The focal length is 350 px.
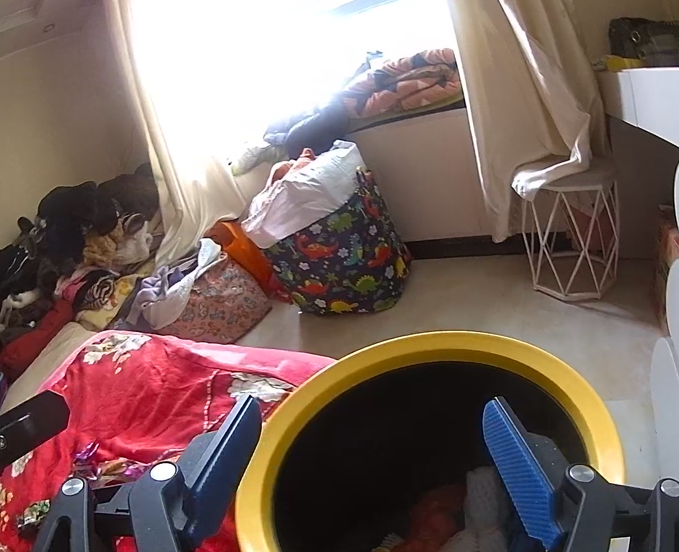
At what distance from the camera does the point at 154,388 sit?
40.6 centimetres

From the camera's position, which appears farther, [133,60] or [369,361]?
[133,60]

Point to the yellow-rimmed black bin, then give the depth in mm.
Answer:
[432, 348], 294 mm

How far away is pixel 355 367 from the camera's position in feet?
0.990

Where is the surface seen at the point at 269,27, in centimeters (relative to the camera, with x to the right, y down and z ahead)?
(-49.5, -164.1, 182.4)

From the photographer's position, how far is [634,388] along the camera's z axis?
1.945 feet

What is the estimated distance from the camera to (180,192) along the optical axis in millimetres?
1638

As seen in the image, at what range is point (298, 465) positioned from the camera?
25.3 cm

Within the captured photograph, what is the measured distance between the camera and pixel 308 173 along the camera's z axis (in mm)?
1141

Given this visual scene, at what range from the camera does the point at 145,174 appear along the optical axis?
1865 millimetres

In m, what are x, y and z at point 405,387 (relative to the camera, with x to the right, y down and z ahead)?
(0.060, 0.102, 0.303)

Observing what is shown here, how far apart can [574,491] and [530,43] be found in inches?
41.44

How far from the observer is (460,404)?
0.295 metres

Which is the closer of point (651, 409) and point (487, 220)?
point (651, 409)

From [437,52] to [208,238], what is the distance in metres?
1.274

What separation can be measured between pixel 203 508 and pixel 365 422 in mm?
256

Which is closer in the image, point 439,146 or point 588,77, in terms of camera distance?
point 588,77

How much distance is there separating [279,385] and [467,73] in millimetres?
1035
